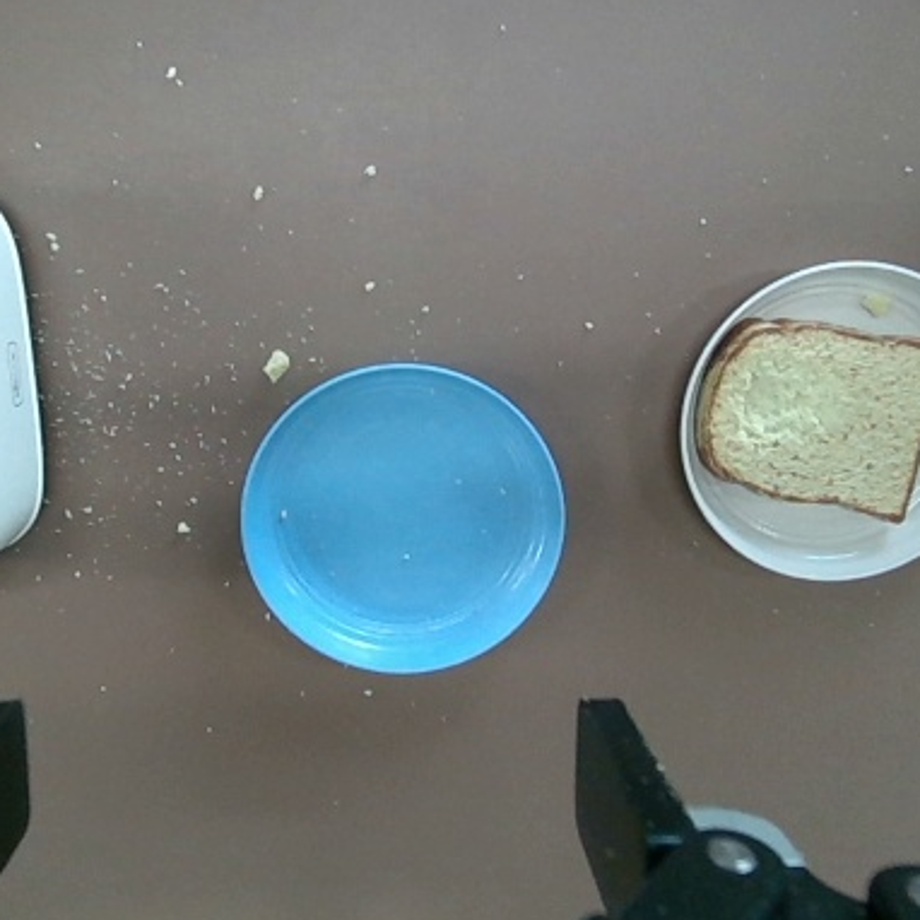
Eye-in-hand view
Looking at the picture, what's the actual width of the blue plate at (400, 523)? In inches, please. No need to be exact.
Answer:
8 in
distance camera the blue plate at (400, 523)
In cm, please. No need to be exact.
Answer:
59 cm
